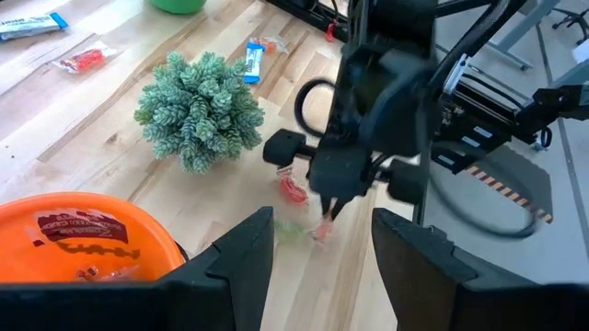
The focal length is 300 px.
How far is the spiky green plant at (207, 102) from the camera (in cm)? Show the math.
Real span ≈ 12.6 cm
Edge pixels: (143, 132), (246, 86)
Apparent span = sqrt((246 - 143)^2 + (132 - 86)^2) = 113 px
Depth = focal length * real span / apparent span = 300 * 12.6 / 113 = 33.5 cm
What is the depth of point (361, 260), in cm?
41.8
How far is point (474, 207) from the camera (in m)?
1.84
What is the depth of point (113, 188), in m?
0.36
